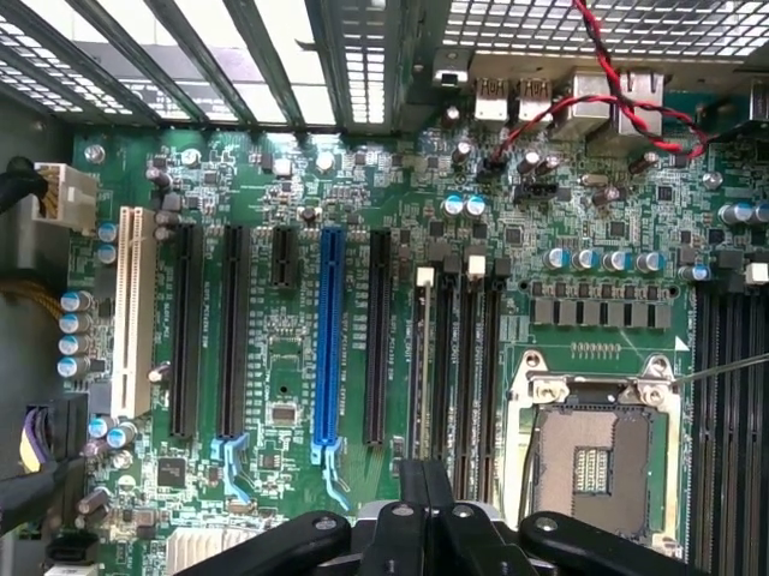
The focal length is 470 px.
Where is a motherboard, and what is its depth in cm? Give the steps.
Pixel: (308, 312)
Edges: (65, 353), (693, 346)
Span in the image = sqrt((693 - 65)^2 + (353 - 346)^2) = 628 px
Real span: about 27.0 cm
Depth = focal length * real span / span in the image = 470 * 27.0 / 628 = 20.2 cm
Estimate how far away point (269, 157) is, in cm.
20.6
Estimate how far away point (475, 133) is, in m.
0.206
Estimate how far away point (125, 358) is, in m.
0.191
